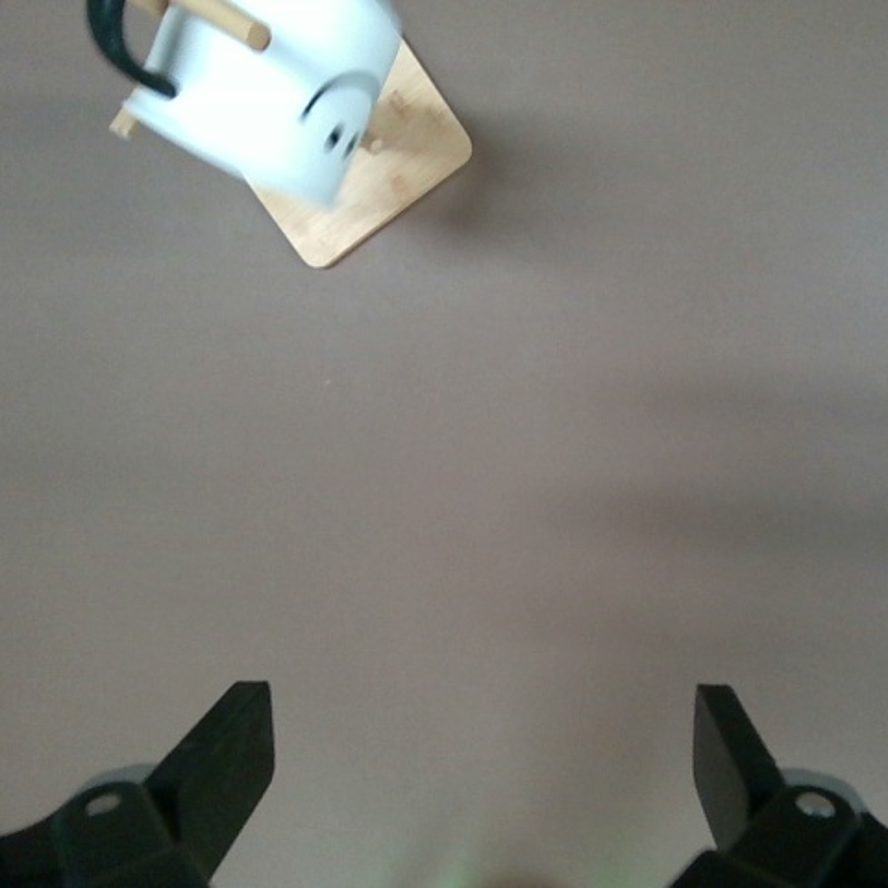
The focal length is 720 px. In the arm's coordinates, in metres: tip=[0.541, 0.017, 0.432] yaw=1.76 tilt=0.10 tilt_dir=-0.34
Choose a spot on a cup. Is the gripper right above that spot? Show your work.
Cup: pixel (278, 115)
Spot straight below the gripper: (542, 437)
Gap right in the image: about -0.089 m
Gap up in the image: about 0.170 m
Image right, in the arm's axes = (cos(yaw), sin(yaw)) = (cos(1.76), sin(1.76)) = (-0.188, 0.982)
Image up, in the arm's axes = (-sin(yaw), cos(yaw)) = (-0.982, -0.188)
Move = gap right * image right + gap up * image up = -0.089 * (-0.188, 0.982) + 0.170 * (-0.982, -0.188) = (-0.150, -0.119) m
Target = tip + move = (0.541, 0.017) + (-0.150, -0.119) = (0.391, -0.102) m
Length of the move = sqrt((-0.150)^2 + (-0.119)^2) = 0.191 m
Lined up (within 0.02 m)? 0.191 >= 0.02, so no
